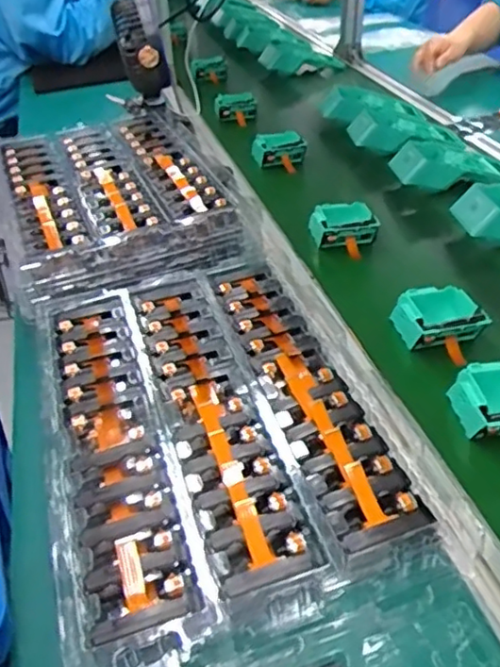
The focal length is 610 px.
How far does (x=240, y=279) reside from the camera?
2.160 ft

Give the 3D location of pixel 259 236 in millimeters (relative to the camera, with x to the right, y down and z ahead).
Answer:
(12, -115, 711)

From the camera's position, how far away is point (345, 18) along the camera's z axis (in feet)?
4.650

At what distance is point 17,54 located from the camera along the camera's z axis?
1408mm

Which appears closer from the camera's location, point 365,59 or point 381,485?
point 381,485

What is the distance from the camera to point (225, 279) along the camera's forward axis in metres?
0.657

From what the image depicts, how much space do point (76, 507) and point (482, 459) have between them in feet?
1.103

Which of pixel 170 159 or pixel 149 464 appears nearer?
pixel 149 464

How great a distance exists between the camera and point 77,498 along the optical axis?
45.4 centimetres

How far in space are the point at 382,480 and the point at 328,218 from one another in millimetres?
410

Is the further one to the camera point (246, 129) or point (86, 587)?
point (246, 129)

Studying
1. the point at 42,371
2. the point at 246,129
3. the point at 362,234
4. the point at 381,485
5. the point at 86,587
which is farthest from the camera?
the point at 246,129

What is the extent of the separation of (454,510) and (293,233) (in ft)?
2.739

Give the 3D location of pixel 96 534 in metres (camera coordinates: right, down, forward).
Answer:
(-0.106, 0.138, 0.432)

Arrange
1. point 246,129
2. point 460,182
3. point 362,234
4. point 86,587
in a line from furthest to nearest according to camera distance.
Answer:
1. point 246,129
2. point 460,182
3. point 362,234
4. point 86,587

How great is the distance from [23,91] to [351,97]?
814 millimetres

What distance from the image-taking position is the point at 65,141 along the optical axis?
0.872 meters

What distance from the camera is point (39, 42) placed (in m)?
1.324

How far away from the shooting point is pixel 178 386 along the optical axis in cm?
53.6

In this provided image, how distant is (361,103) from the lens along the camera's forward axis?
1071mm

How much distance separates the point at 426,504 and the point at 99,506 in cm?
23.2

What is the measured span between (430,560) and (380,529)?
37 mm

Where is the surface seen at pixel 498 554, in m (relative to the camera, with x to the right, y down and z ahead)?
(0.177, 0.157, 0.446)
